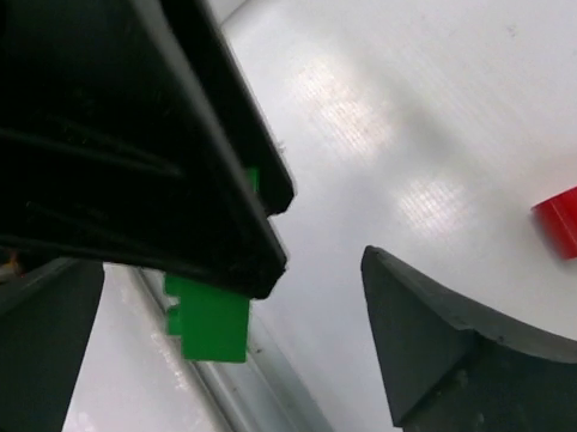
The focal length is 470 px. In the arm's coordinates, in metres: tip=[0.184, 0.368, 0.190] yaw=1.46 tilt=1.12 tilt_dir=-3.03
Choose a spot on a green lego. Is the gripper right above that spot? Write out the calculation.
Green lego: pixel (210, 317)
Where the gripper would land: (230, 258)
Offset right in the image ≈ 0.005 m (measured in the arm's xy plane; from this camera angle, the point appears left of the landing spot)
Offset up in the image ≈ -0.018 m
Image right, in the arm's axes = (cos(yaw), sin(yaw)) = (cos(1.46), sin(1.46)) = (0.111, 0.994)
Image up, in the arm's axes = (-sin(yaw), cos(yaw)) = (-0.994, 0.111)
Move = offset right * image right + offset up * image up = 0.005 * (0.111, 0.994) + (-0.018) * (-0.994, 0.111) = (0.018, 0.003) m
Target = tip + move = (0.184, 0.368) + (0.018, 0.003) = (0.202, 0.371) m
Distance to move = sqrt(0.018^2 + 0.003^2) = 0.018 m
Lined up (within 0.02 m)? 0.018 < 0.02, so yes
